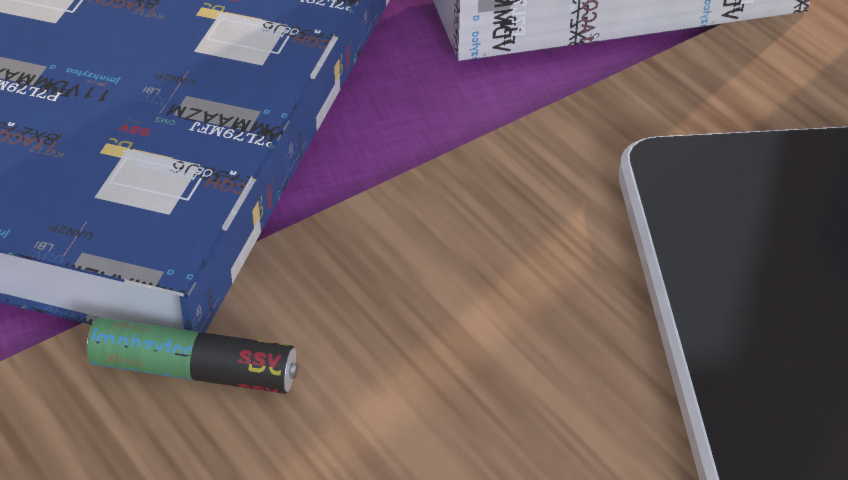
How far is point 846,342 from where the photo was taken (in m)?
0.335

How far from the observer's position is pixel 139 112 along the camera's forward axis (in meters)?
0.373

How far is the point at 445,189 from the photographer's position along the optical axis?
1.252 ft

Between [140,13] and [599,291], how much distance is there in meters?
0.142

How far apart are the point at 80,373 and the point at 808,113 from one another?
0.647 ft

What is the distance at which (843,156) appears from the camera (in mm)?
379

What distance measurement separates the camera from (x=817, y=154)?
0.380 meters

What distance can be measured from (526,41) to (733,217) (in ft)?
0.281

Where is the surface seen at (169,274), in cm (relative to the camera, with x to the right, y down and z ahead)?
(-5.5, 0.7, 33.4)

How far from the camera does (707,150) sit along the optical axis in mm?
380

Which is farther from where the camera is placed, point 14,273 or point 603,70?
point 603,70

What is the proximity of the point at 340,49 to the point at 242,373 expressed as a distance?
0.108 m

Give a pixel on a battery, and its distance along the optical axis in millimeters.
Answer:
(192,355), 329 millimeters

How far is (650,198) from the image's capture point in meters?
0.368

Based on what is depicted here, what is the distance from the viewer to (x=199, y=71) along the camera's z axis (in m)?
0.385

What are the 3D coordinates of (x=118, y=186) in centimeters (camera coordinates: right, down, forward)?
(-7.0, -1.2, 35.4)

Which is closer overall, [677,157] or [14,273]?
[14,273]
